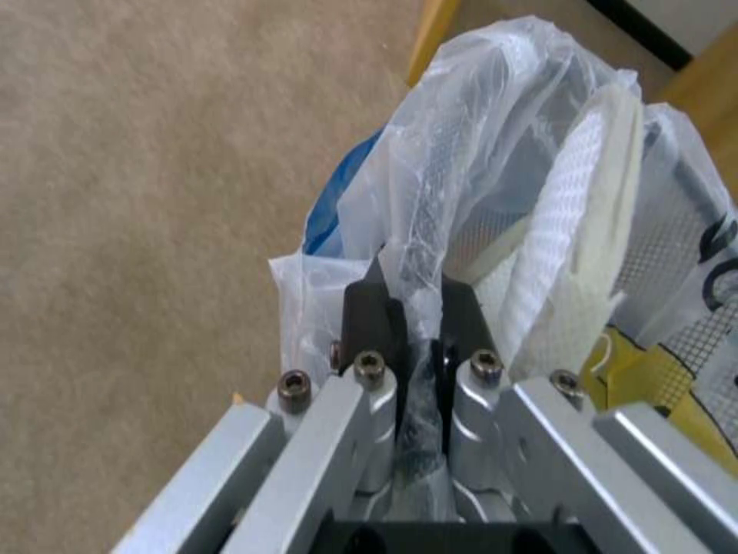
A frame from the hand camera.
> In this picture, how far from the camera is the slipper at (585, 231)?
4.7 in
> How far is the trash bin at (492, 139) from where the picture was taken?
5.4 in
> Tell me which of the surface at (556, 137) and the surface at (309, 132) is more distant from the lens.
The surface at (309, 132)
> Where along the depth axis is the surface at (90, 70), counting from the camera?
19.3 in
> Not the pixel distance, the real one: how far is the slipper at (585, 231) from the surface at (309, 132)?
20.1 in
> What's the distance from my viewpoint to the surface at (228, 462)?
2.8 in
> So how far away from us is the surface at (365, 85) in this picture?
25.8 in
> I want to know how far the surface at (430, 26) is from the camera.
24.5 in
